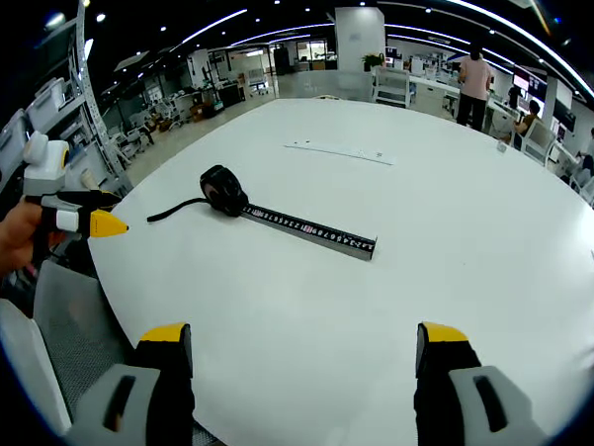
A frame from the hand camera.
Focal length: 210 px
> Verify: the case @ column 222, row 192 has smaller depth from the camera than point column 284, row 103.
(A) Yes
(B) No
(A)
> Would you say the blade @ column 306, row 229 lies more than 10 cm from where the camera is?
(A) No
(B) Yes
(B)
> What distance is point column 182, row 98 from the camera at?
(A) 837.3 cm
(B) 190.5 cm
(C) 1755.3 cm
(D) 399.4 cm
(D)
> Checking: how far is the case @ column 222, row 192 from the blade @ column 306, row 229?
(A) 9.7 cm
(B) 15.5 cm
(B)
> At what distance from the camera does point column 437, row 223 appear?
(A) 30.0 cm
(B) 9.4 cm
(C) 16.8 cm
(A)
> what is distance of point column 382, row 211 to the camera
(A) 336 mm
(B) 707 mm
(A)
